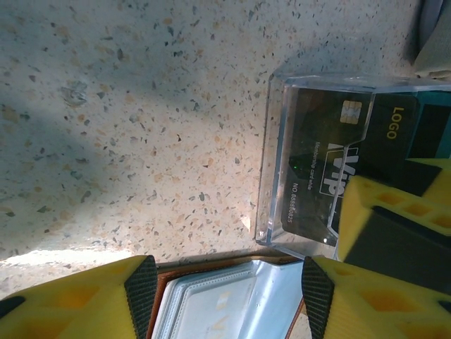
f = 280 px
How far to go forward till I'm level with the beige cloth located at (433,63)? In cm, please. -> 16.1 cm
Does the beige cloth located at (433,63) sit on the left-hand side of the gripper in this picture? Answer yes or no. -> no
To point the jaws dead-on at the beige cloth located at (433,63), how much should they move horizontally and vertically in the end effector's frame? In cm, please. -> 15.8 cm right / 5.0 cm up
